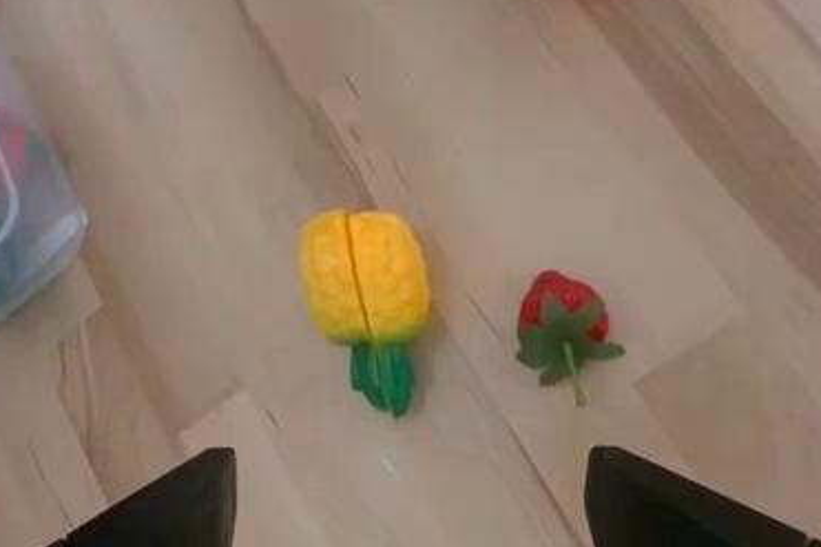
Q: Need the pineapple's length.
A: That's around 7.5 cm.
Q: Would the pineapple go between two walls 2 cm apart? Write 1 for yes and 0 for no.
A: 0
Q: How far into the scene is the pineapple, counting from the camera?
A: The camera is 26.0 cm from the pineapple.
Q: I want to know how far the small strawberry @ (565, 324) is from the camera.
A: About 24.5 cm.
